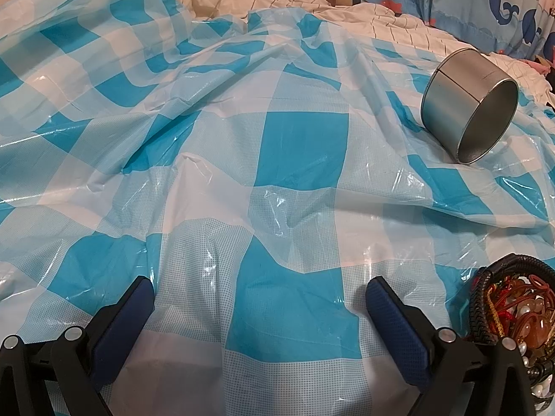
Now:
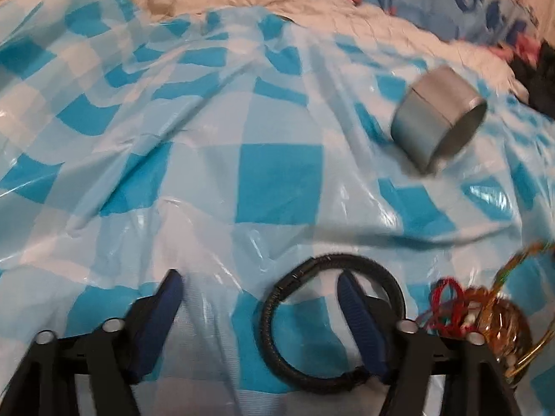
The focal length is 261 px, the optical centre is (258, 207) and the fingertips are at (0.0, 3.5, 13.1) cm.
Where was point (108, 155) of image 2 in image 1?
[136, 116]
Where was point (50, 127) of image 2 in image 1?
[87, 95]
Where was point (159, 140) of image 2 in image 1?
[188, 107]
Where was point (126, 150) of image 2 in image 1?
[155, 114]
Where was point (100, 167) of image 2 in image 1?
[128, 127]
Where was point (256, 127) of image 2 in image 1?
[283, 98]
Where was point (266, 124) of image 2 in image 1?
[294, 96]
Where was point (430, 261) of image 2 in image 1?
[463, 244]
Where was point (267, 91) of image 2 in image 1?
[298, 72]
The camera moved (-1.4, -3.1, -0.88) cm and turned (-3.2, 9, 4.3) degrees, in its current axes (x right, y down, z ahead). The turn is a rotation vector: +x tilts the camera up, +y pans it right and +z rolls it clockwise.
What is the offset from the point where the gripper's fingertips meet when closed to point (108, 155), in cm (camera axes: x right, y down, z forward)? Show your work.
In image 1: (136, 116)
Lens distortion: too large to triangulate
Depth: about 15.5 cm
Right of the camera: about -10.3 cm
Down from the camera: about -3.6 cm
From the fingertips = (right, down, depth) - fingertips = (-10.3, -3.6, 15.5) - (0.0, 3.5, 13.1) = (-10.3, -7.1, 2.4) cm
Between the fingers? no
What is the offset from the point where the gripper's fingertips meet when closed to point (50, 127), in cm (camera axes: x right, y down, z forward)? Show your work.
In image 1: (87, 95)
Lens distortion: too large to triangulate
Depth: about 16.0 cm
Right of the camera: about -17.6 cm
Down from the camera: about -6.8 cm
From the fingertips = (right, down, depth) - fingertips = (-17.6, -6.8, 16.0) - (0.0, 3.5, 13.1) = (-17.6, -10.3, 2.9) cm
Between the fingers? no
